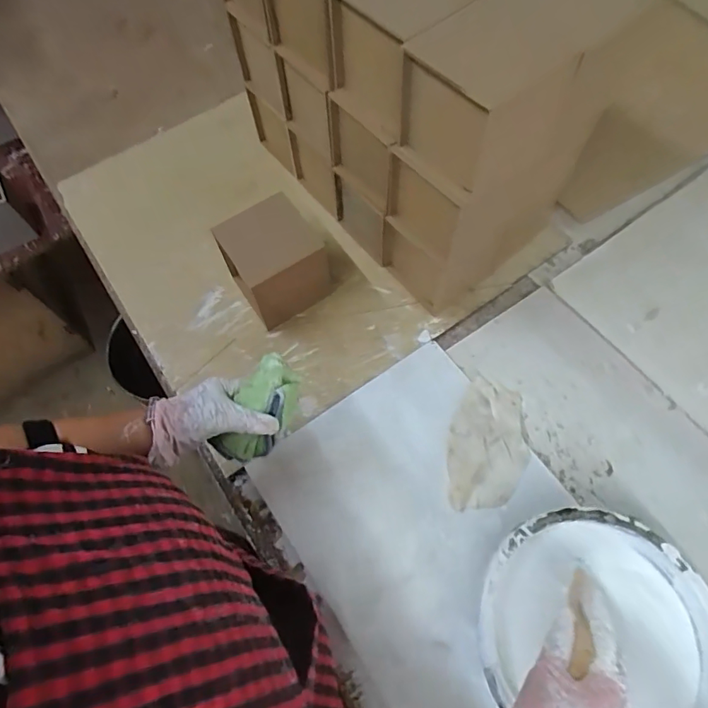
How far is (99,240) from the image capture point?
876 mm

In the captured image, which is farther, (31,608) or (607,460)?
(607,460)

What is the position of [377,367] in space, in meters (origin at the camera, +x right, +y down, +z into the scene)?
(0.031, 0.018, 0.662)

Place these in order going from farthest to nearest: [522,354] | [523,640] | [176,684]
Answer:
[522,354] → [523,640] → [176,684]

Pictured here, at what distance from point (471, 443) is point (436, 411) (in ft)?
0.186

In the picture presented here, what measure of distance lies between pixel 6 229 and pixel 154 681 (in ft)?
3.472

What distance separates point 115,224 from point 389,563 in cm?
71.4

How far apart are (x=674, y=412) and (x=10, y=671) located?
2.253ft

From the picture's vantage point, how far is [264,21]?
599mm

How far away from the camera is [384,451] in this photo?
60.3cm

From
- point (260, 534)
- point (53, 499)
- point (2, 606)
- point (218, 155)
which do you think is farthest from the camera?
point (218, 155)

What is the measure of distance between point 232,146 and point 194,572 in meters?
0.733

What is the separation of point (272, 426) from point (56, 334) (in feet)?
3.710

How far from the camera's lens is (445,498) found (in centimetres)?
57.8

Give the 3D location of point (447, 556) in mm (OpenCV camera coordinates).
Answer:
(106, 228, 555)

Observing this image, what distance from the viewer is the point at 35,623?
0.661 ft

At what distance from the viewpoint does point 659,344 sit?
2.152ft

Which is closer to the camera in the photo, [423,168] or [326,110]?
[423,168]

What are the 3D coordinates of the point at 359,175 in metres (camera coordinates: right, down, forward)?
(0.008, -0.224, 0.620)

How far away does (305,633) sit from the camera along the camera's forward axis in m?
0.388

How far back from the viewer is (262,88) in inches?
28.00

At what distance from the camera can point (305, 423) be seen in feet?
2.057

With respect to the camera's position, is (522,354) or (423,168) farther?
(522,354)
